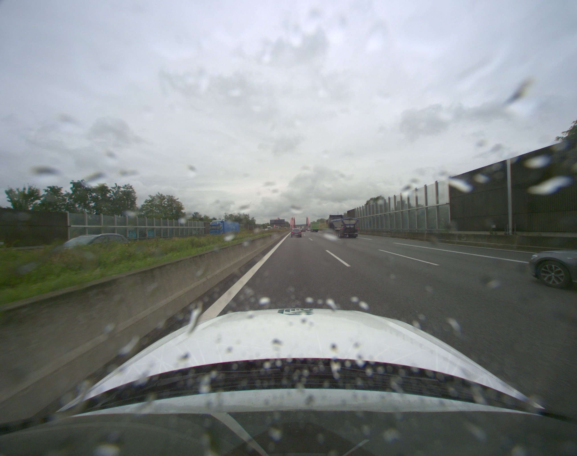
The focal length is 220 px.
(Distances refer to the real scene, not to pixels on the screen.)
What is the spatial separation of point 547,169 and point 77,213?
221 ft

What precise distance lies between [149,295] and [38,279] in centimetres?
179

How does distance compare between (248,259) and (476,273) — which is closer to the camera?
(476,273)

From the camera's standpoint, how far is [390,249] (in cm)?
1419

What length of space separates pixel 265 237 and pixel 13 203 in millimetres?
29182

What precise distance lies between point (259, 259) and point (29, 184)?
3211 centimetres

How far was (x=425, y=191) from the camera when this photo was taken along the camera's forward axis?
25.7 metres

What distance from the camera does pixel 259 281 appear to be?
6.29 m

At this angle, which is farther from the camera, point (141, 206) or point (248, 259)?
point (141, 206)

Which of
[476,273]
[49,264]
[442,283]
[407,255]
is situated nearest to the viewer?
[49,264]

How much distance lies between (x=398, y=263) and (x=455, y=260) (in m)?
2.89

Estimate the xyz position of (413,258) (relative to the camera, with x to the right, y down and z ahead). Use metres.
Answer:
(5.62, 1.48, 10.05)

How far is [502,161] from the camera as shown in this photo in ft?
53.2

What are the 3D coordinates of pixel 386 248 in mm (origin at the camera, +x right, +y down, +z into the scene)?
(6423, 1485, 14777)

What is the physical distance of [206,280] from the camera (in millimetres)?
5412

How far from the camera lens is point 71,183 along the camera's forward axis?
169 ft

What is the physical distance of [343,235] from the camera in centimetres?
2987

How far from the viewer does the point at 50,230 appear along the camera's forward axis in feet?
68.3

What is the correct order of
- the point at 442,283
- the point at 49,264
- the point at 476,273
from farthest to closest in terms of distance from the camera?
the point at 476,273
the point at 442,283
the point at 49,264

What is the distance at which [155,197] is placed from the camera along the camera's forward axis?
55.4m

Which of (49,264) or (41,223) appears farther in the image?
(41,223)

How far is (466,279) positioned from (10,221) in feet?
100

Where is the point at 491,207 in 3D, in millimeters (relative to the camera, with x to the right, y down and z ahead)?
(15870, -1543, 17245)
